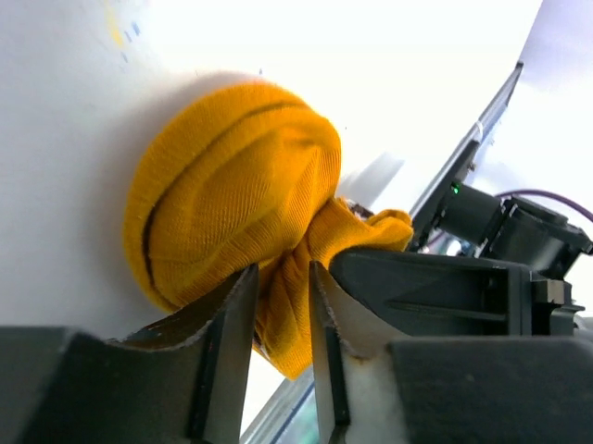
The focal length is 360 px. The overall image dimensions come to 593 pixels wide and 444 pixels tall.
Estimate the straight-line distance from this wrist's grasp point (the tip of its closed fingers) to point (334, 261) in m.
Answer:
0.028

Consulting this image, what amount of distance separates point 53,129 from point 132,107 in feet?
0.055

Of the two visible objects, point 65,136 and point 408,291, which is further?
point 408,291

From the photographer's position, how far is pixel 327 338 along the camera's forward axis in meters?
0.073

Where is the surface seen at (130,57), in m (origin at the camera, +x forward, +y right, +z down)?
(0.073, -0.033, -0.034)

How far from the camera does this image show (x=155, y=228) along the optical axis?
0.098 meters

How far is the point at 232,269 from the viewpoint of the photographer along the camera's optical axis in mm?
125

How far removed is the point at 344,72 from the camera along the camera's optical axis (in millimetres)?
143

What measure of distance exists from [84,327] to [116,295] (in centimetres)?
1.1

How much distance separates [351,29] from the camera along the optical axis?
13.3 cm

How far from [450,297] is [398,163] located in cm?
12.4

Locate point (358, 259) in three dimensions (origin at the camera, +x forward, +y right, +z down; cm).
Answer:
(16.5, 2.9, 1.6)

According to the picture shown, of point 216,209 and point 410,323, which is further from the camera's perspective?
point 410,323

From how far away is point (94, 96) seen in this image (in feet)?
0.232

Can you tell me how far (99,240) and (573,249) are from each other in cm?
41.7

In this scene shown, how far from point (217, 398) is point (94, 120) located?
0.064 m

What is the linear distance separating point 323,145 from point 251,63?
44 millimetres

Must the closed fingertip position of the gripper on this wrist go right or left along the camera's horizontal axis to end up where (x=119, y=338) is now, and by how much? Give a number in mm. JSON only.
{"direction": "left", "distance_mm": 47}

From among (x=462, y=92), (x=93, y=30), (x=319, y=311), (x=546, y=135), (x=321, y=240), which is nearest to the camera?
(x=93, y=30)

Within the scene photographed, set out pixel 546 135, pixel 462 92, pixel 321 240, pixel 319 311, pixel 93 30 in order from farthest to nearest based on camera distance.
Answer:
pixel 546 135
pixel 462 92
pixel 321 240
pixel 319 311
pixel 93 30

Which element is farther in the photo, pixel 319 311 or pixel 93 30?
pixel 319 311

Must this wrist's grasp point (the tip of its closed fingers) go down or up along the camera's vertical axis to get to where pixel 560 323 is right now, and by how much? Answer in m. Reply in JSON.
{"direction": "down", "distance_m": 0.023}

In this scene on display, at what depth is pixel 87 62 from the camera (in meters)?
0.067

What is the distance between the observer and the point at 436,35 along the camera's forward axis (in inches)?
8.20

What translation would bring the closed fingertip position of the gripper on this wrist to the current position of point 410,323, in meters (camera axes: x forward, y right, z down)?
(0.011, 0.057, 0.026)

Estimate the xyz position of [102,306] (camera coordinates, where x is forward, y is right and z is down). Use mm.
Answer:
(97, -52, 22)

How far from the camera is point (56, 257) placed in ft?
0.261
